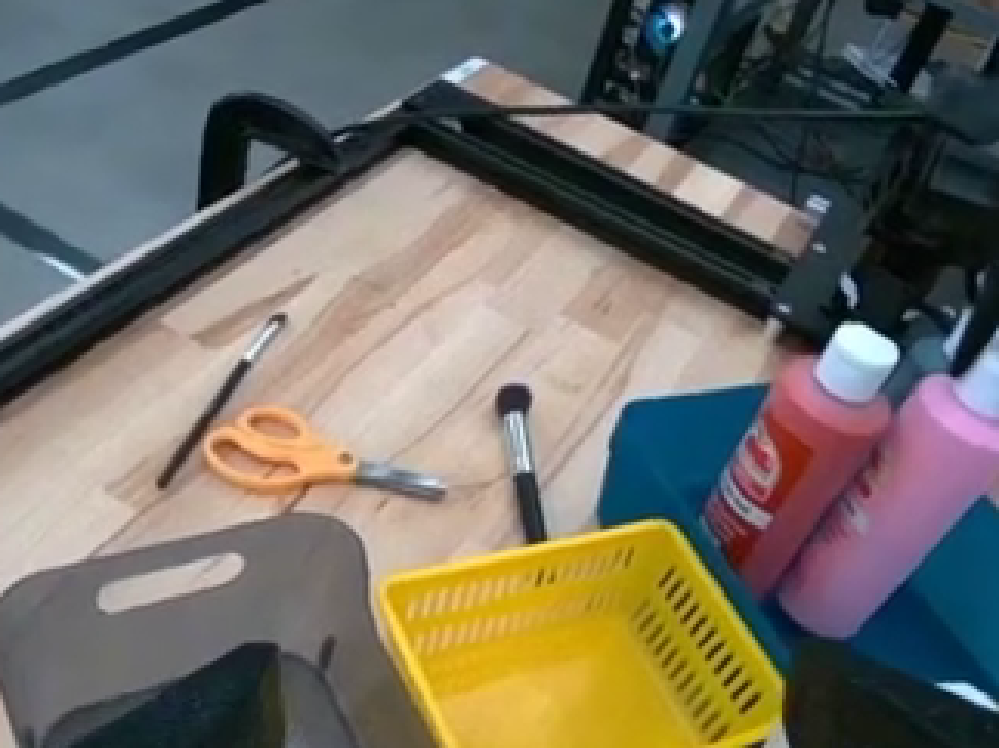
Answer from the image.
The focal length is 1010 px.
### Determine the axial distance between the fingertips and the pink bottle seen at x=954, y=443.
roughly 30.7 cm

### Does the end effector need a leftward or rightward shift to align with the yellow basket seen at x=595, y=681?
right

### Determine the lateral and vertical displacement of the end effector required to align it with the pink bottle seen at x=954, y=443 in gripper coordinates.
right 19.5 cm; down 5.8 cm

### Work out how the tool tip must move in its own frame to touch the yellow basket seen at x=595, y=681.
right 5.2 cm; down 17.8 cm; forward 32.0 cm

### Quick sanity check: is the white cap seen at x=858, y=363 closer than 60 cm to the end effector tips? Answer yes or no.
yes

